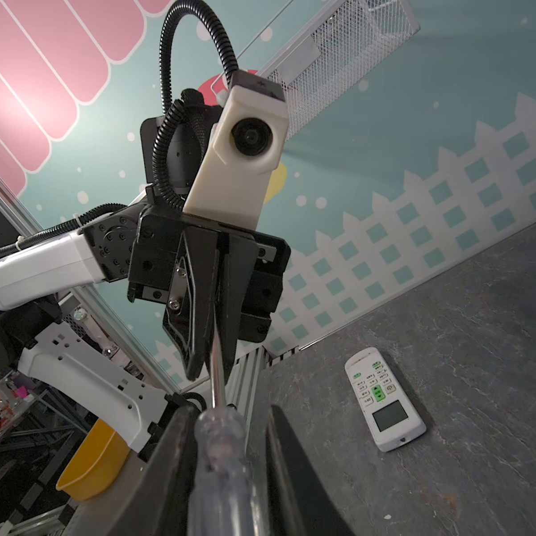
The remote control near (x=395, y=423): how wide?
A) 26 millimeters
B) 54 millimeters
B) 54 millimeters

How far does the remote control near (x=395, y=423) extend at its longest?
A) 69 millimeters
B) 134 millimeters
B) 134 millimeters

